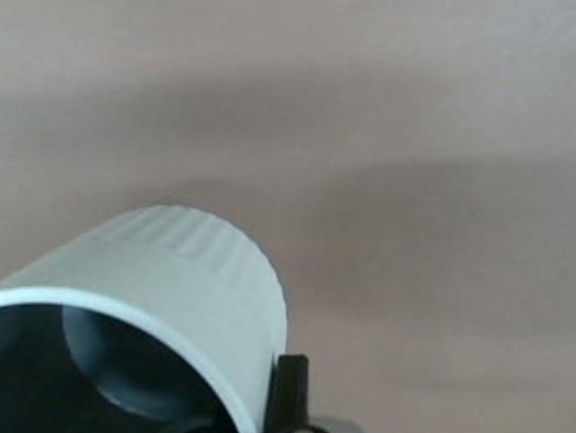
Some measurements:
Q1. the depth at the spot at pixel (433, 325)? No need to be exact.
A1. about 30cm

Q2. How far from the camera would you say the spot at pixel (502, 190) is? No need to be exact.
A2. about 28cm

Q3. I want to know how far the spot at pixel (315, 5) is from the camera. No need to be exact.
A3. about 27cm

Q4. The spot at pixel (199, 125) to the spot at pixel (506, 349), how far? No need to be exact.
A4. about 17cm

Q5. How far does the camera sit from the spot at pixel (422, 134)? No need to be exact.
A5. about 28cm

